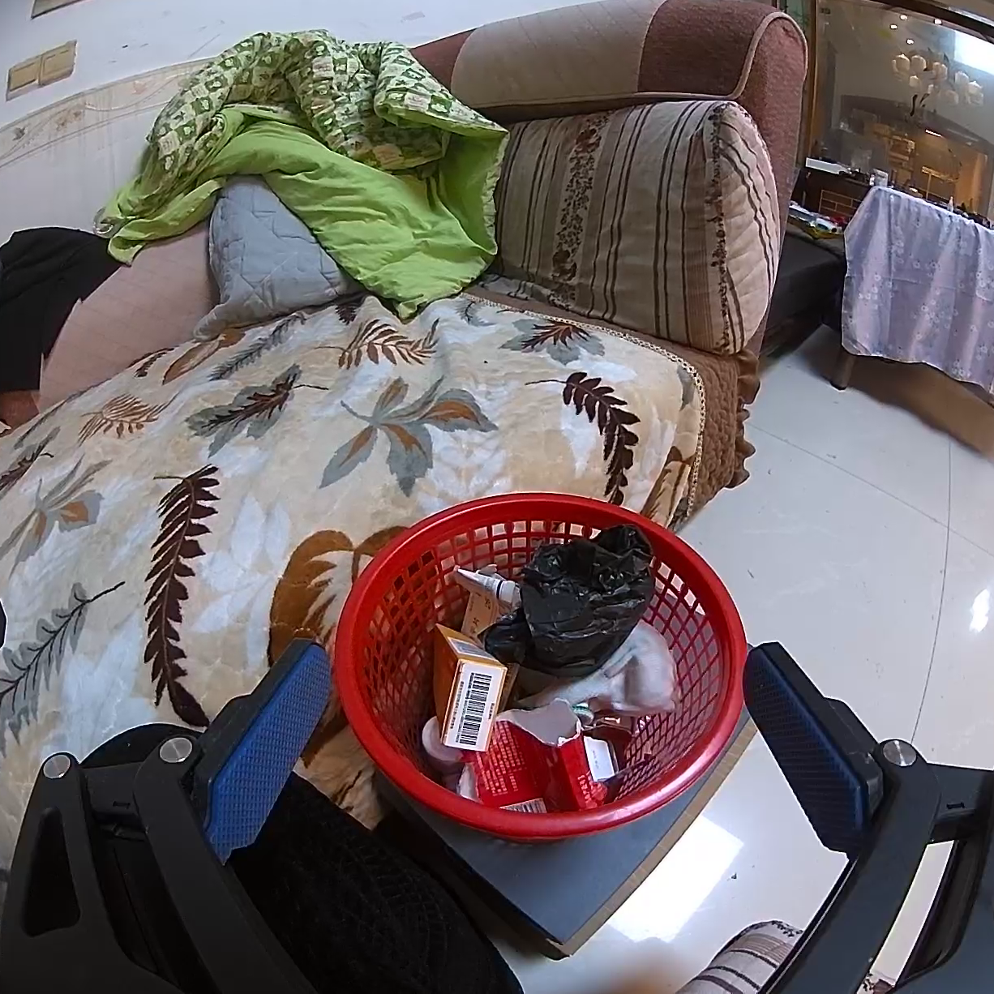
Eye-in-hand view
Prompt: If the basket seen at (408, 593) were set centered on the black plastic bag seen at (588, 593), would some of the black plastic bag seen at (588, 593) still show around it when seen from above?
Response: no

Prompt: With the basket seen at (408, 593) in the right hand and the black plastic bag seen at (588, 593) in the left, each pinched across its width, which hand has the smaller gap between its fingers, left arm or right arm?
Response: left arm

